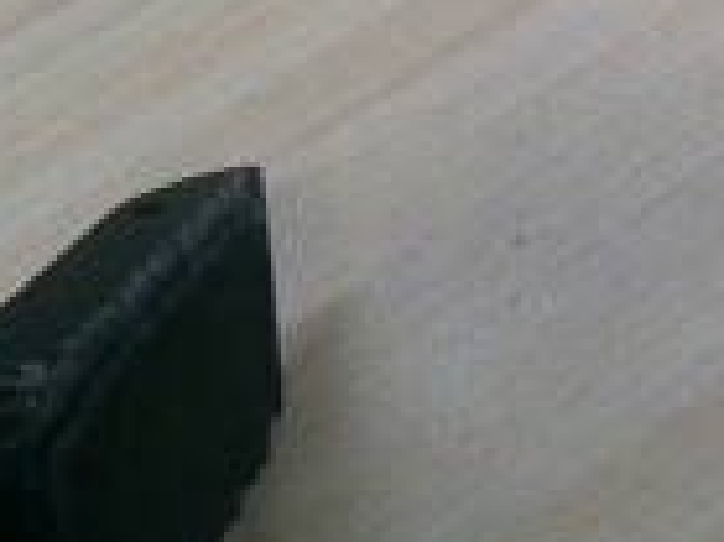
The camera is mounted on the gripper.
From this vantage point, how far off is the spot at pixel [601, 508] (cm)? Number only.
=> 9.9
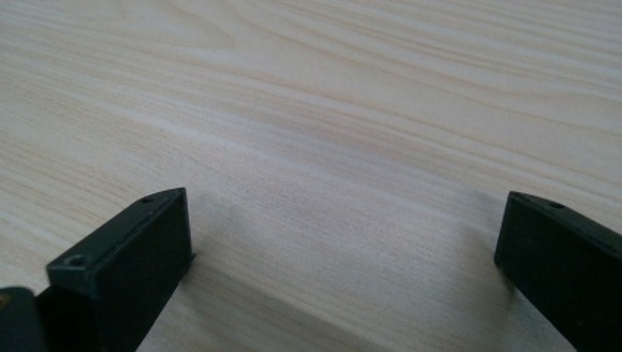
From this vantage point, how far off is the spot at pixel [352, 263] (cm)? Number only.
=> 9.9
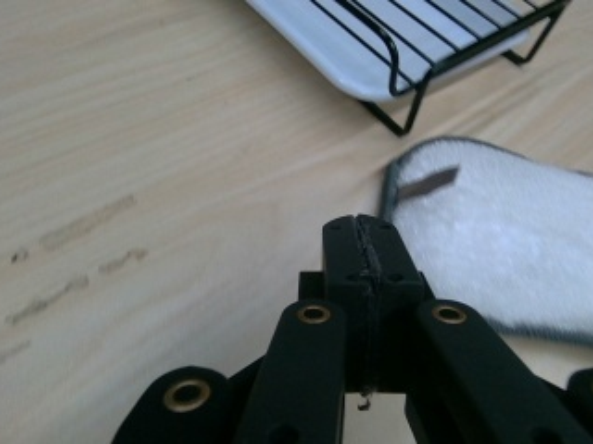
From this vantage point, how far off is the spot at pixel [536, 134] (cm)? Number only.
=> 20.8
